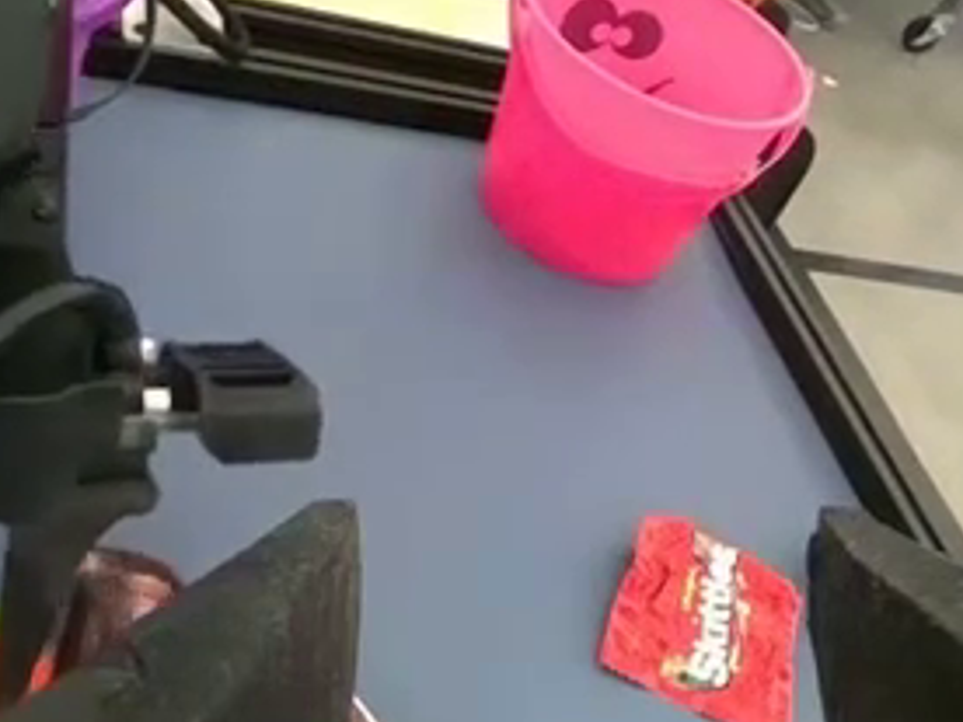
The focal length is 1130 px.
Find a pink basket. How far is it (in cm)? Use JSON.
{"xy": [636, 113], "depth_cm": 48.0}
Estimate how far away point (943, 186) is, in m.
2.894
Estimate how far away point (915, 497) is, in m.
0.511
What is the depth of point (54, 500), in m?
0.234
